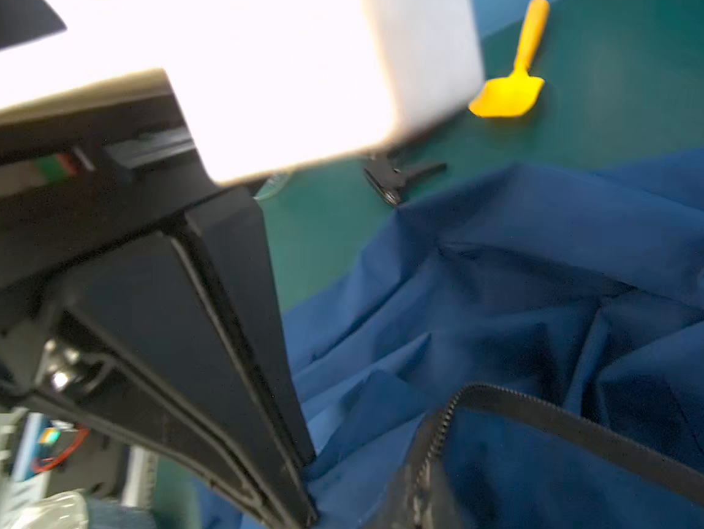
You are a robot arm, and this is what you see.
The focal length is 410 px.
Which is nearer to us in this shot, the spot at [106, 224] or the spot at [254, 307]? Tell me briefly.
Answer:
The spot at [106, 224] is in front.
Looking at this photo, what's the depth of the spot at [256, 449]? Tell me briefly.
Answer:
Roughly 9.8 centimetres from the viewpoint.
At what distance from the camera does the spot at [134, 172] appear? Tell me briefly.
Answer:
Its depth is about 8.4 centimetres.
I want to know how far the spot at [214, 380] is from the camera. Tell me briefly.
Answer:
Roughly 9.1 centimetres from the viewpoint.
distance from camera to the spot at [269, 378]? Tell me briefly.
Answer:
Looks like 9.9 centimetres.
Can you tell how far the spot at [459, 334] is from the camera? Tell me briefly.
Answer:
Its depth is about 25.4 centimetres.
